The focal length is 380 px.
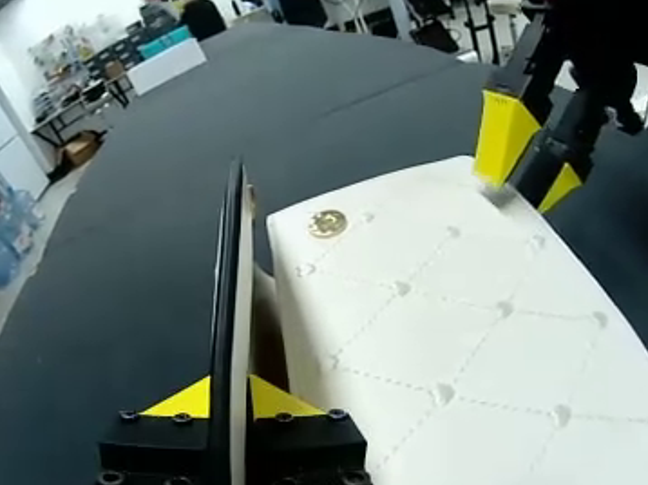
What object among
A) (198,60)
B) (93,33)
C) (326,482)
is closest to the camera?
(326,482)

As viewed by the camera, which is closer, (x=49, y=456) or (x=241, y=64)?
(x=49, y=456)

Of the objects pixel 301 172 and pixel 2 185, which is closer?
pixel 301 172

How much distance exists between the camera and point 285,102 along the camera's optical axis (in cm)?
57.0

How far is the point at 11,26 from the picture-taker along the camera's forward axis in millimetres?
3689

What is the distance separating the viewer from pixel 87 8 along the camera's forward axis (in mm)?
4096

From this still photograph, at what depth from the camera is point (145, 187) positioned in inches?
19.35

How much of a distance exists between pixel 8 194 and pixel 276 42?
3.466 metres

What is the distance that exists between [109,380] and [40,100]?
19.706ft

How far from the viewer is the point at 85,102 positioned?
3628 mm

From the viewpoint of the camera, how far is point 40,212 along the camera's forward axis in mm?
3275

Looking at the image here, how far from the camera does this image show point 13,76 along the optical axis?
3.881m

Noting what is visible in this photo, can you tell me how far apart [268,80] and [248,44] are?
73.2 cm

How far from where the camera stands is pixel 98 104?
12.465 feet

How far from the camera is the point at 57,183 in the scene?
419.6 cm

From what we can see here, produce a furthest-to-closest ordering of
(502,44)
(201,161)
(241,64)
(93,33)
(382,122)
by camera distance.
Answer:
(93,33) > (502,44) > (241,64) > (201,161) > (382,122)

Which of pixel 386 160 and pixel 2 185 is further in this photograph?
pixel 2 185

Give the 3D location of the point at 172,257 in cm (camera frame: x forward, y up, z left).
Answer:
(33.1, -1.4, 13.8)

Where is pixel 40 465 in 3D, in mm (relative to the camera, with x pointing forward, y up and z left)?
(178, -161, 185)

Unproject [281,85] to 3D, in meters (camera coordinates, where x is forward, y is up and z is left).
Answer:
(0.656, 0.285, 0.067)

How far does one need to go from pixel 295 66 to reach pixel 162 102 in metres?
0.473

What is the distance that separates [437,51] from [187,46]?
119.5 centimetres

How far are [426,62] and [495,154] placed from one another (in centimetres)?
43.1
